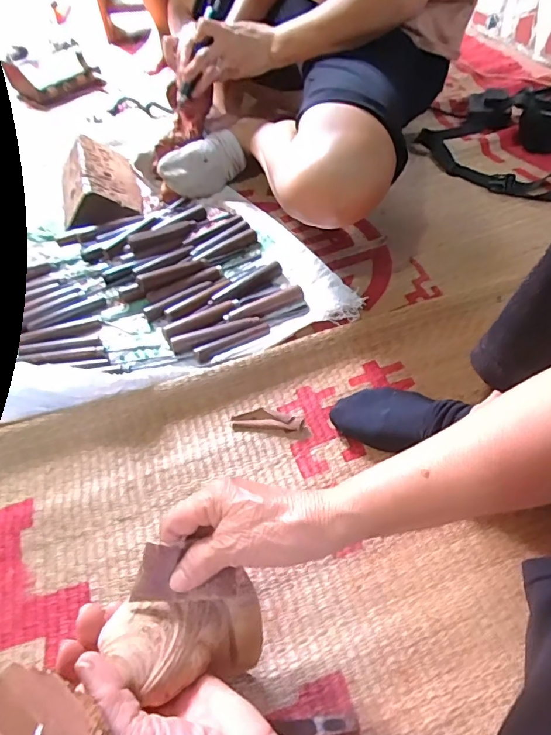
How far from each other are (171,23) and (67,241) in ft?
1.936

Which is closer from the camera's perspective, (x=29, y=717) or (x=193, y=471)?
(x=29, y=717)

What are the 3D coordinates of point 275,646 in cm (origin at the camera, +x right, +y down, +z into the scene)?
(0.0, 24.0, 39.1)

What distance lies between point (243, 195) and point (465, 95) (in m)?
0.552

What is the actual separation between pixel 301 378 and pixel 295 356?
0.028m

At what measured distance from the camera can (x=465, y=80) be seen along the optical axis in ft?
3.217

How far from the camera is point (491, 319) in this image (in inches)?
23.41

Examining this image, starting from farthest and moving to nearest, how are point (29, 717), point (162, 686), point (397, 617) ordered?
point (397, 617), point (162, 686), point (29, 717)

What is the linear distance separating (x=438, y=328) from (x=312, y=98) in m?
0.313

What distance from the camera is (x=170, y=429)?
0.522m

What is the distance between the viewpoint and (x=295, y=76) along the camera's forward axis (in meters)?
0.840

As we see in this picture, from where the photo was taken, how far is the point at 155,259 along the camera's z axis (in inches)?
26.65

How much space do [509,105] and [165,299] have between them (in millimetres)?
734

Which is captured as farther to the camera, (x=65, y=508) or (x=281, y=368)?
(x=281, y=368)

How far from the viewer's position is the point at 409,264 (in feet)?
2.176

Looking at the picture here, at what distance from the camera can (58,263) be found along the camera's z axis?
2.259ft

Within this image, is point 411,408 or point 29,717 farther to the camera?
point 411,408

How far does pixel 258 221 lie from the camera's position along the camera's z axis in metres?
0.721

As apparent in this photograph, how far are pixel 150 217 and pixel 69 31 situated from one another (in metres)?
0.891

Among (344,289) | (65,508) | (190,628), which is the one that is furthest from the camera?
(344,289)

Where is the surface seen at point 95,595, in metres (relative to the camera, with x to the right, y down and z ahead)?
(-0.165, 0.209, 0.418)

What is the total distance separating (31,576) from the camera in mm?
432

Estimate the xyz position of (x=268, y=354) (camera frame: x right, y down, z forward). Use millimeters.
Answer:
(-8, -15, 549)
